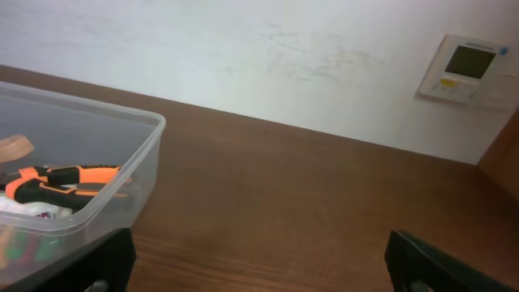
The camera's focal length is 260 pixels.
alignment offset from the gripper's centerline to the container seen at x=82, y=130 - Left 0.223 m / down 0.050 m
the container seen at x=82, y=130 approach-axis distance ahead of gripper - 0.235 m
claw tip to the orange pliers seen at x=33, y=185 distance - 0.256 m
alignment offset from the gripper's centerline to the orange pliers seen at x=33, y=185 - Left 0.210 m / down 0.064 m
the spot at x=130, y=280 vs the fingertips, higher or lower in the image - Lower
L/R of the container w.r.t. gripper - Left
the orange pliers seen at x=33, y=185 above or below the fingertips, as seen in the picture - Above
